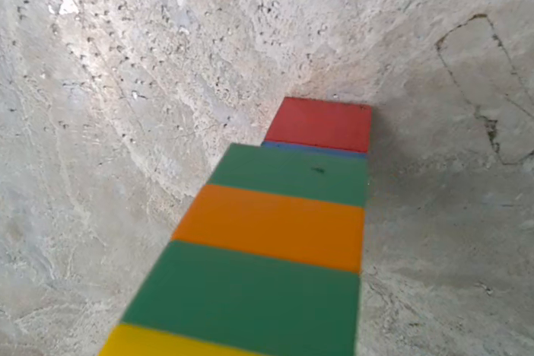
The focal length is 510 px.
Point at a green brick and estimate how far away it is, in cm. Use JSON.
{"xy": [223, 297], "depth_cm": 7.6}
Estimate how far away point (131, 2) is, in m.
0.19
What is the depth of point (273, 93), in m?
0.20
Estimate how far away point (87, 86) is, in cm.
20.5
